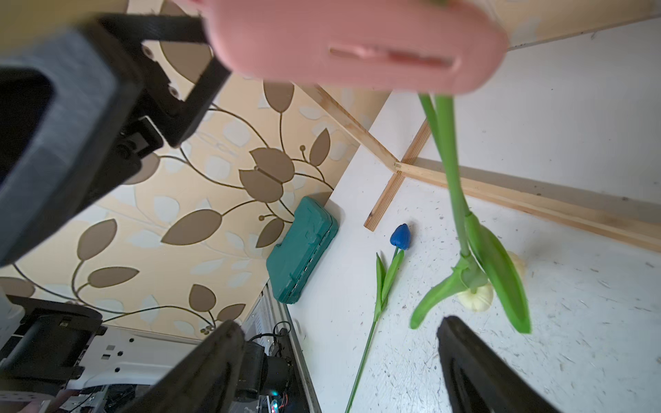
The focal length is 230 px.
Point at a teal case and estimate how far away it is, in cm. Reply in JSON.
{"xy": [292, 260], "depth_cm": 60.8}
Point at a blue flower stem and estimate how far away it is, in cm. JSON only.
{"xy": [368, 345], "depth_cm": 39.1}
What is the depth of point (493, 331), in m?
0.273
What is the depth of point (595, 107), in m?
0.287
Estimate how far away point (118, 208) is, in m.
0.552
